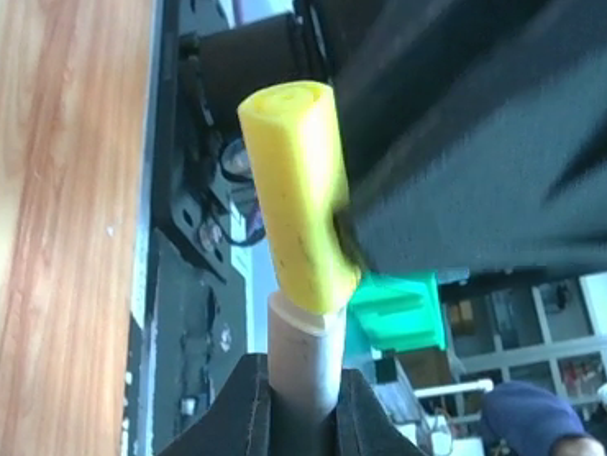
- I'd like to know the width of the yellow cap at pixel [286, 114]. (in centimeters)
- 1.1 centimeters
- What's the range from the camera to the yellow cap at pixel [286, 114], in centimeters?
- 8.5 centimeters
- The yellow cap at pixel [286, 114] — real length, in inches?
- 1.3 inches
